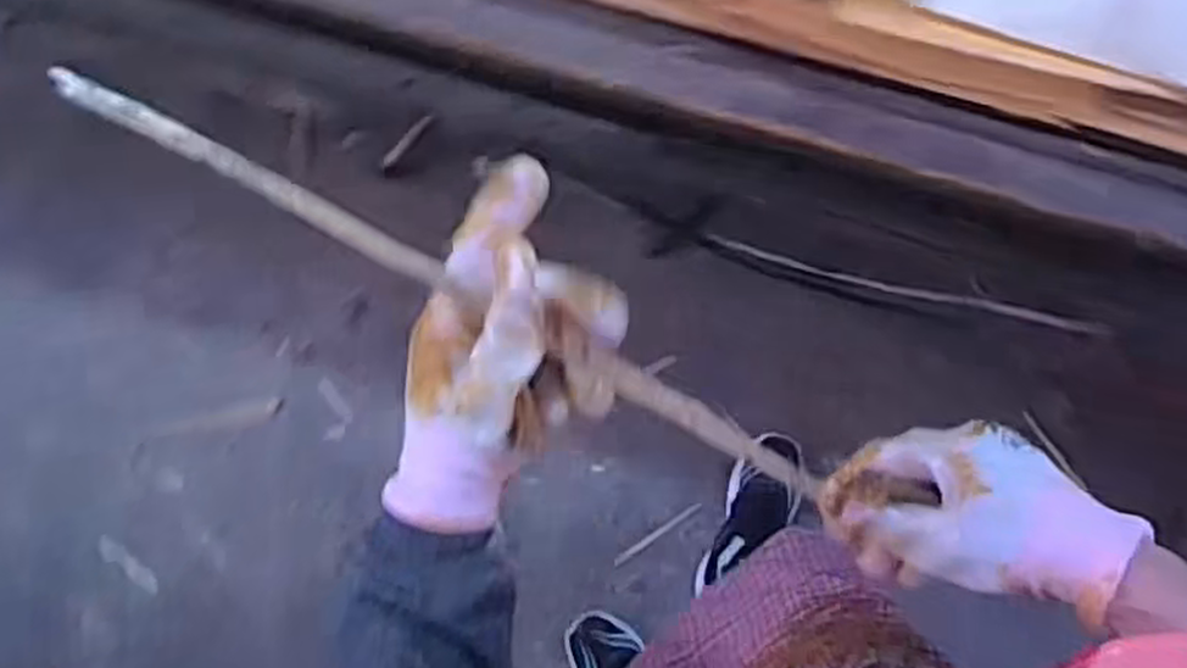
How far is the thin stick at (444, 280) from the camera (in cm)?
44.2
